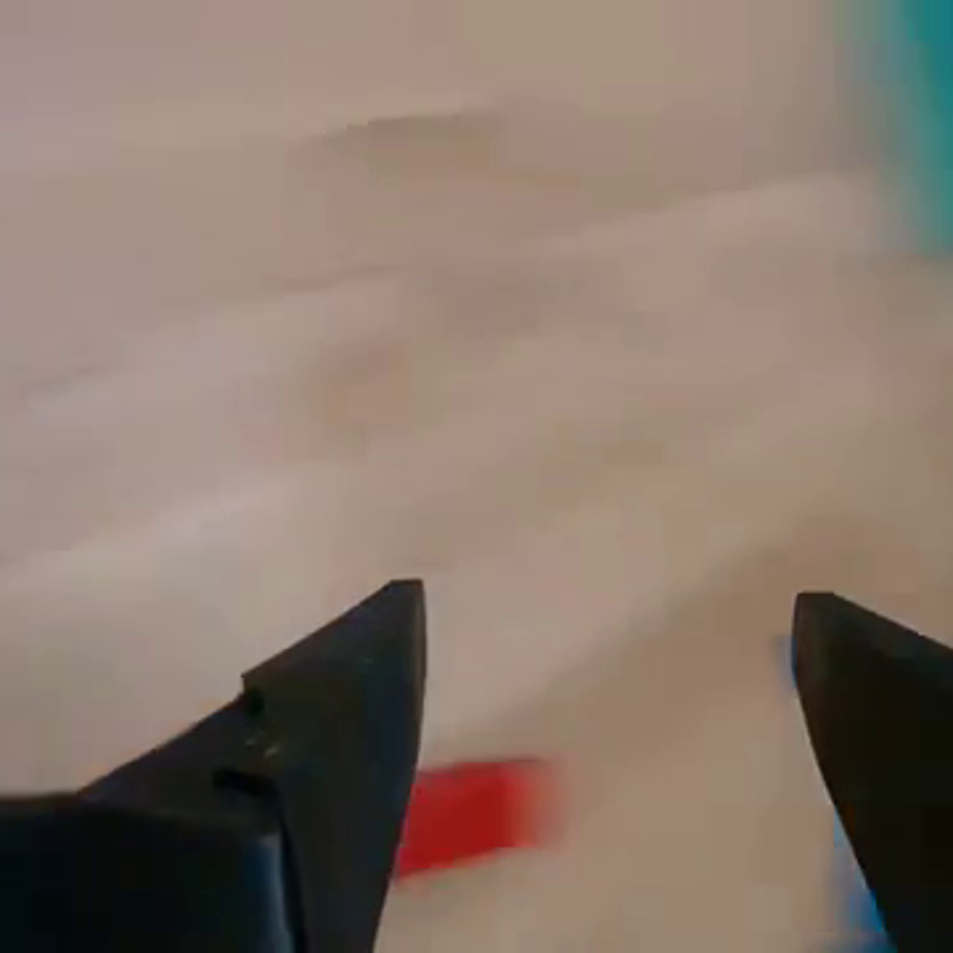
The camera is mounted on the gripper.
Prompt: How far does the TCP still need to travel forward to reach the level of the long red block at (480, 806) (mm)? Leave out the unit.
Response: 107

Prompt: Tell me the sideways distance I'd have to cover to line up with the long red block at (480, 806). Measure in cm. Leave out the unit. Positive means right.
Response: -2.9

